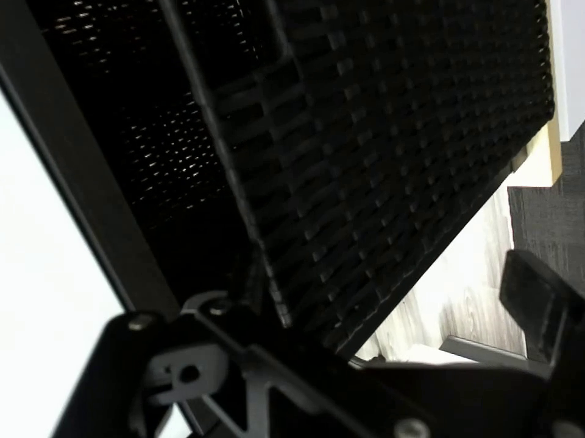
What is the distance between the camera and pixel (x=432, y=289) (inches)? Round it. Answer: 71 in
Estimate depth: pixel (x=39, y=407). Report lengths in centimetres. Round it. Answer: 15 cm
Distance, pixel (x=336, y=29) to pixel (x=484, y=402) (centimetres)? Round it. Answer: 15 cm
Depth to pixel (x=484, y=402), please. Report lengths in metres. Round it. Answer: 0.09 m
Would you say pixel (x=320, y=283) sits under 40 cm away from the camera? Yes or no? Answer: Yes
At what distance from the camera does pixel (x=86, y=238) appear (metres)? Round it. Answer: 0.16 m
